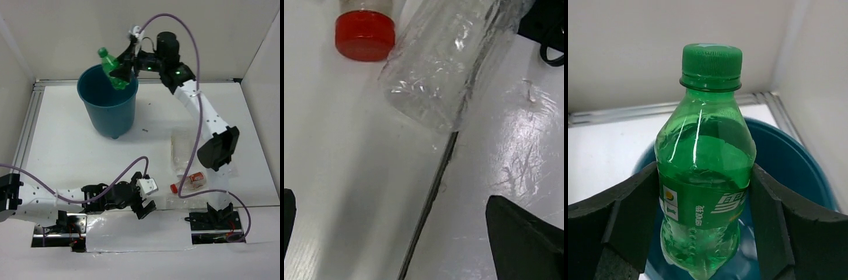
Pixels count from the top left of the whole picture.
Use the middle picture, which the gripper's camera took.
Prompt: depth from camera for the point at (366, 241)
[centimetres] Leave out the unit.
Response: 22.5

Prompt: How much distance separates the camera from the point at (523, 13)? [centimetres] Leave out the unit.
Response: 27.3

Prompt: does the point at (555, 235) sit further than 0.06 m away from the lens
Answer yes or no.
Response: yes

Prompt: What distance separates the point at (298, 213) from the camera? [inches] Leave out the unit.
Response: 8.9

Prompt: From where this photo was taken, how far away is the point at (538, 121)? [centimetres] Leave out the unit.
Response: 25.9

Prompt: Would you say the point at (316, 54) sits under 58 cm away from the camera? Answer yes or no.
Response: yes

